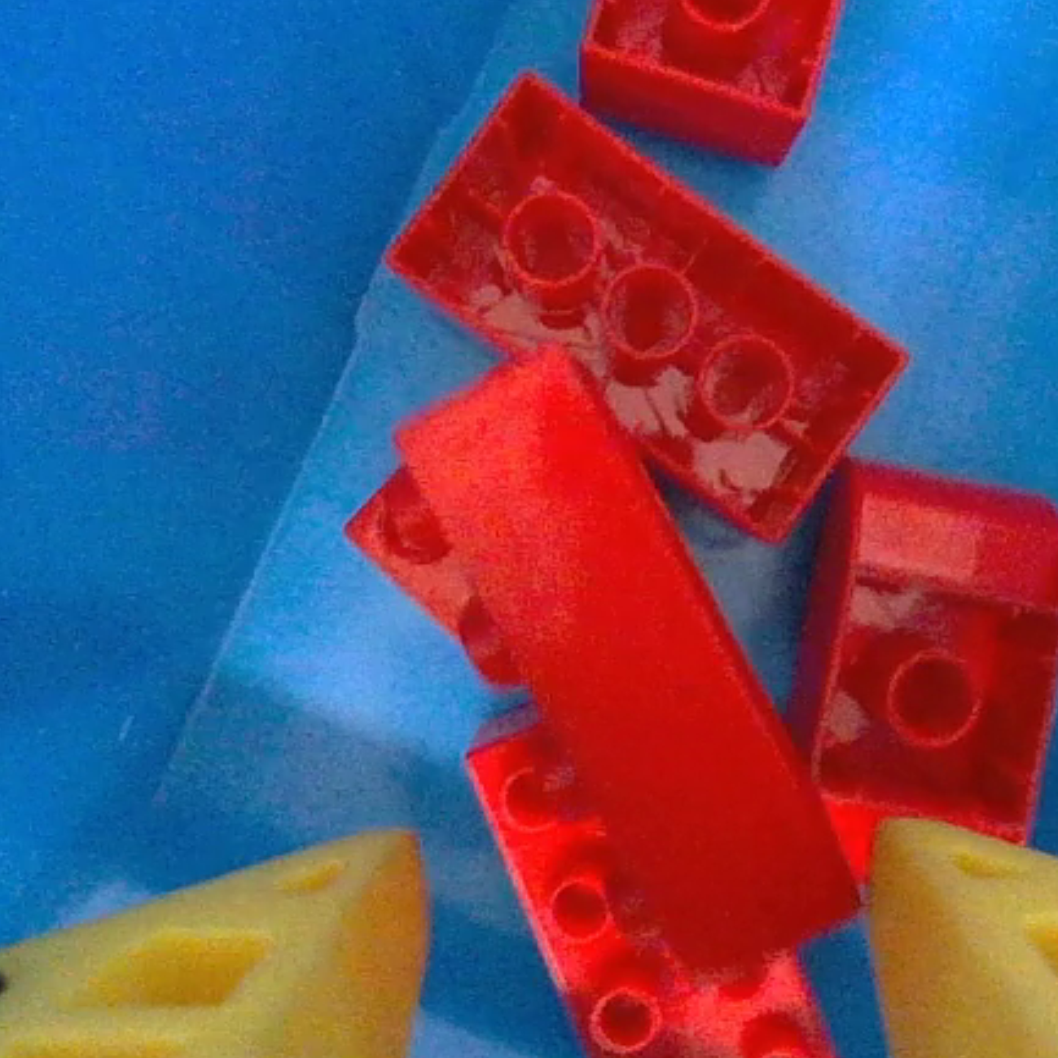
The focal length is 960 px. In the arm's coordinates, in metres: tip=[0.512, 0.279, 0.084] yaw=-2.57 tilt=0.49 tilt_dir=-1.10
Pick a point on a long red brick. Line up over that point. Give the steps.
Long red brick: pixel (624, 682)
Spot straight below the gripper: (645, 846)
Error right in the picture ≈ -0.002 m
Error up in the picture ≈ 0.018 m
Picture right, in the arm's axes = (cos(yaw), sin(yaw)) = (cos(-2.57), sin(-2.57)) = (-0.841, -0.541)
Picture up, in the arm's axes = (-sin(yaw), cos(yaw)) = (0.541, -0.841)
Move = error right × picture right + error up × picture up = -0.002 × (-0.841, -0.541) + 0.018 × (0.541, -0.841) = (0.011, -0.014) m
New position = tip + move = (0.512, 0.279) + (0.011, -0.014) = (0.523, 0.265) m
Length of the move = √(0.011² + (-0.014)²) = 0.018 m
Lined up before moving (within 0.02 m)? 0.018 < 0.02, so yes
